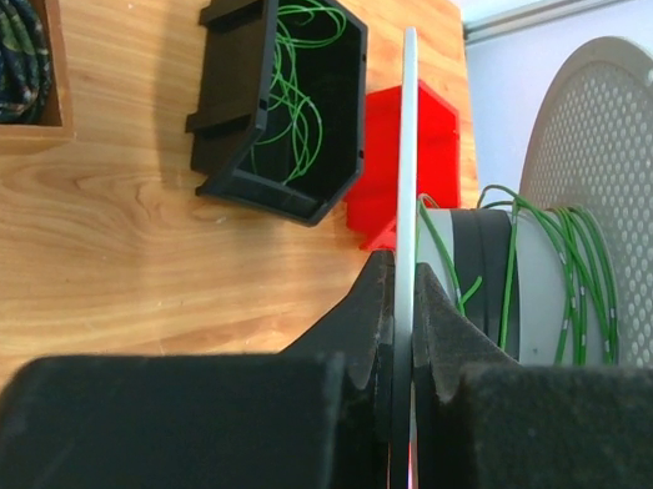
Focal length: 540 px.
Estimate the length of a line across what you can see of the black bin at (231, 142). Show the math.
True size ≈ 13.0 cm
Edges: (202, 75), (363, 96)
Apparent size = √((363 − 202)² + (96 − 75)²) = 162 px
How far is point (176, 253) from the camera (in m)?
0.377
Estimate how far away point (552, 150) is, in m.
0.205
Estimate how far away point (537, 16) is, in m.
0.897
